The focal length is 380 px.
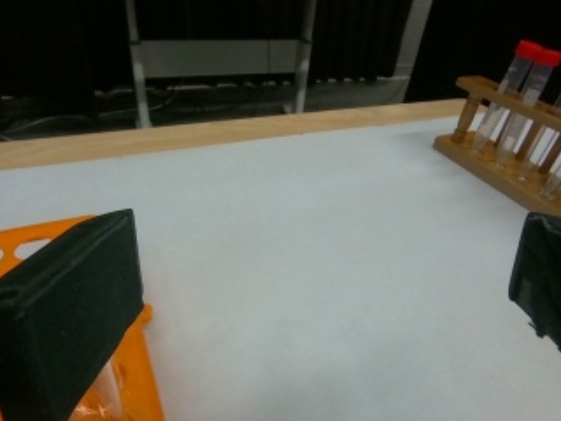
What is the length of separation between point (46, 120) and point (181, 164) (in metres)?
1.693

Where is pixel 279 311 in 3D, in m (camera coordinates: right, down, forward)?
(0.000, 0.064, 0.241)

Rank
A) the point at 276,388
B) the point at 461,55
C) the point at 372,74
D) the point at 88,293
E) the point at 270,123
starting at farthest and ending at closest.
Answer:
the point at 372,74
the point at 461,55
the point at 270,123
the point at 276,388
the point at 88,293

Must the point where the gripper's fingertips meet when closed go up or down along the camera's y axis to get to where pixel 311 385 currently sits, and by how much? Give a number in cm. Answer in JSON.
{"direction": "down", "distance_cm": 8.6}

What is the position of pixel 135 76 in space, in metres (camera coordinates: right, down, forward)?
(-0.582, -0.541, 1.544)

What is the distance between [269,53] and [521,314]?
1.642 m

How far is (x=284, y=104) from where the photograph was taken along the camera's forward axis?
2124 mm

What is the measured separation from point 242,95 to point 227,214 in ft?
6.464

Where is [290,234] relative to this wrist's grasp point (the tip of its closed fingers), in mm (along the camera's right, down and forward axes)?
(-5, 11, 190)

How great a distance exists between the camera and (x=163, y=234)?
28.8 cm

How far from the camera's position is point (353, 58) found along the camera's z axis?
243.2 cm

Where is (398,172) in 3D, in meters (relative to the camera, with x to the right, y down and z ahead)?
(0.124, -0.040, 0.397)

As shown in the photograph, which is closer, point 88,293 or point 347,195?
point 88,293

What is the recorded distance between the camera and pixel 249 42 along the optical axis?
5.551 ft

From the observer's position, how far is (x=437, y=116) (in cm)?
59.4

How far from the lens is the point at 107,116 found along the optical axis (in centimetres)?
181.8

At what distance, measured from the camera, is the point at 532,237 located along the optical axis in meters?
0.078

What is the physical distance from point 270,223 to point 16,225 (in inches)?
7.38

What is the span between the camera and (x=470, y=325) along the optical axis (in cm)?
24.5

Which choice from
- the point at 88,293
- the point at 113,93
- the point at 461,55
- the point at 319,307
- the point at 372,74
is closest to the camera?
the point at 88,293

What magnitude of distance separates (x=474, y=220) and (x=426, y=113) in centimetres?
31.0

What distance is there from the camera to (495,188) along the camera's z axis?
1.284 ft

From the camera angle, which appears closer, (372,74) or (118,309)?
(118,309)

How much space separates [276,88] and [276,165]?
2050 mm

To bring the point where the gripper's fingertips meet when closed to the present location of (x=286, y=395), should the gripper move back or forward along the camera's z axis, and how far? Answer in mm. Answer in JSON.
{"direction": "forward", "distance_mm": 84}

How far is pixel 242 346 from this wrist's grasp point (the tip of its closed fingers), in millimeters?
131

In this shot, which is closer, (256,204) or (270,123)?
(256,204)
